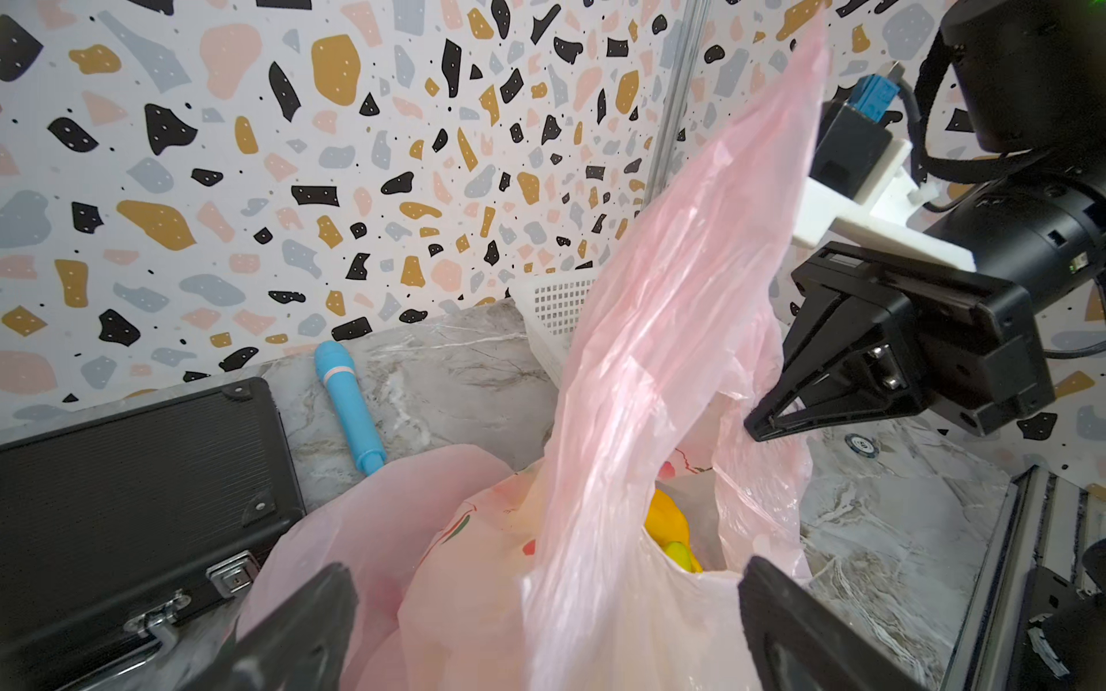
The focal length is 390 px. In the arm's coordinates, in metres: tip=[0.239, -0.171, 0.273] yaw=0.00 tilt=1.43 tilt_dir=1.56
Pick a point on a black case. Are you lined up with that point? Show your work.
Black case: at (132, 495)
Going straight down, the gripper lands: below the picture
Gap right in the picture ≈ -0.314 m
Gap up in the picture ≈ 0.147 m
Picture right, in the arm's axes = (cos(yaw), sin(yaw)) = (cos(0.00), sin(0.00)) = (1.000, 0.000)
Picture up, in the arm's axes = (-sin(yaw), cos(yaw)) = (0.000, 1.000)
Move = gap right · picture right + gap up · picture up = -0.314 · (1.000, 0.000) + 0.147 · (0.000, 1.000) = (-0.314, 0.147) m
Goal = tip + move = (0.239, -0.171) + (-0.314, 0.147) = (-0.075, -0.024) m
Distance to move = √((-0.314)² + 0.147²) = 0.347 m
Lined up (within 0.02 m)? 0.347 ≥ 0.02, so no
